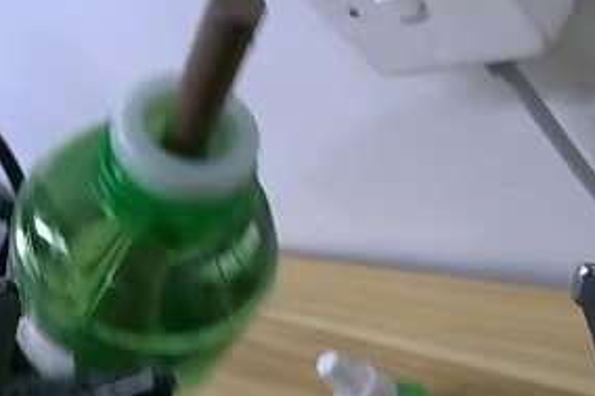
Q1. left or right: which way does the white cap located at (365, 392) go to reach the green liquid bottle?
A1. left

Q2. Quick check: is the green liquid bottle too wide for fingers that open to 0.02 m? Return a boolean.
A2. true

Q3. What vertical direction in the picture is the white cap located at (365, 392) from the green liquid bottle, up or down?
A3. down

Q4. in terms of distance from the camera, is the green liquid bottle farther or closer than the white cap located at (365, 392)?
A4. closer

